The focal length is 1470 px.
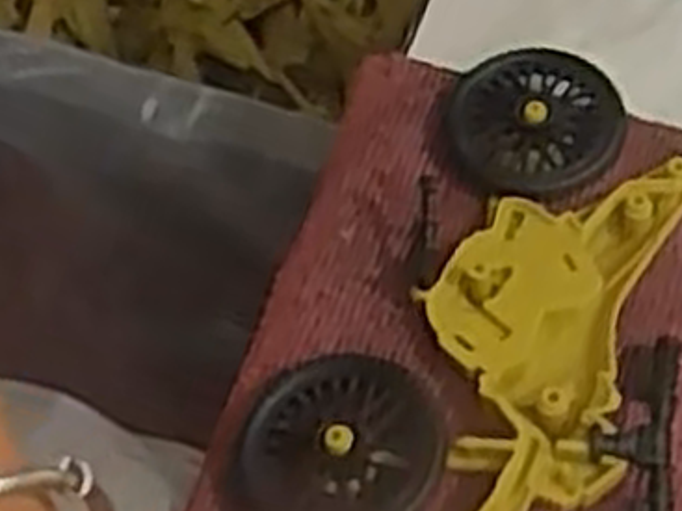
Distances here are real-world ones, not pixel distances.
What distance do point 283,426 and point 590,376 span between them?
0.191ft

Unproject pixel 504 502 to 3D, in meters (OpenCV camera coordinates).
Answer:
(0.029, 0.044, 0.265)

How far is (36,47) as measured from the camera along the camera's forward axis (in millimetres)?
463

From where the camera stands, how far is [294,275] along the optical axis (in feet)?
0.992

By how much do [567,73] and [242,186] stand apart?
6.43 inches

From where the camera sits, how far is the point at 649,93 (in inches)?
12.65

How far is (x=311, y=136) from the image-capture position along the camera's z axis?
1.455 feet

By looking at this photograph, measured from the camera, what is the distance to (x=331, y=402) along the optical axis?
28.0 cm

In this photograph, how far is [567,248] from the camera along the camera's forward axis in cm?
29.4

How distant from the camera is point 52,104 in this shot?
45.9cm

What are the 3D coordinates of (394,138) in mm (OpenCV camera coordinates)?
(12, -25, 315)

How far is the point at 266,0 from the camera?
691 millimetres

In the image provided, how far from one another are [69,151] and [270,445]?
21.8cm

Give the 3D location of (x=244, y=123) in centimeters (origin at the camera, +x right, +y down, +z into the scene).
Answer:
(-2.9, -4.0, 44.6)

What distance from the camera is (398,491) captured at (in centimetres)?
27.2

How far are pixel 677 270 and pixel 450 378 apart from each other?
0.053 m

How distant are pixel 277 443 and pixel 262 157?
7.07 inches
